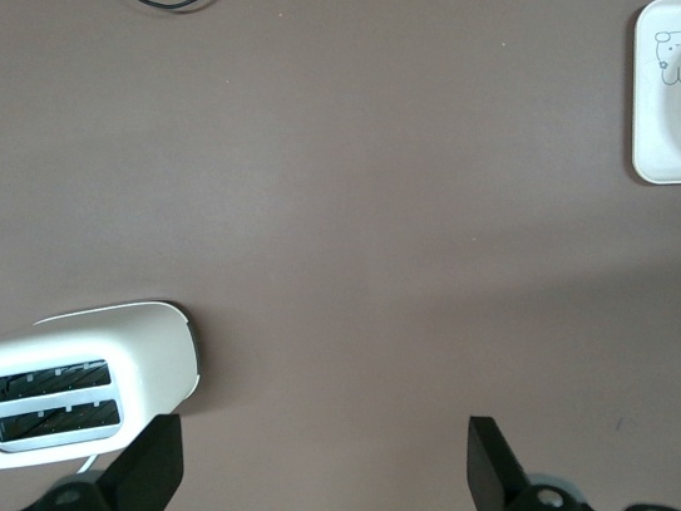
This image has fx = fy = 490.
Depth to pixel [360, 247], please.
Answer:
61.9 cm
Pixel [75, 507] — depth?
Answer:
10.1 cm
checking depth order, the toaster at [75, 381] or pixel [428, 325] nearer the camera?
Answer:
The toaster at [75, 381]
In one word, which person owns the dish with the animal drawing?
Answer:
Unknown
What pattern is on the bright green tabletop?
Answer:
It's plain and greyish-brown, not green.
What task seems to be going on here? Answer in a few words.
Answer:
Unclear; possibly something with the toaster.
